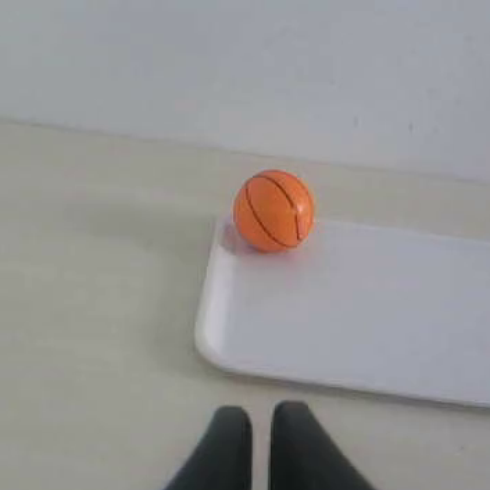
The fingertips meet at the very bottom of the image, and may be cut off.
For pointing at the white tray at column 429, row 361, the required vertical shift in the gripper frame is down.
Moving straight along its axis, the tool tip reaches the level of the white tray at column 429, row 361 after 287mm.
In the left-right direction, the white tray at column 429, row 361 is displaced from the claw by 104mm right.
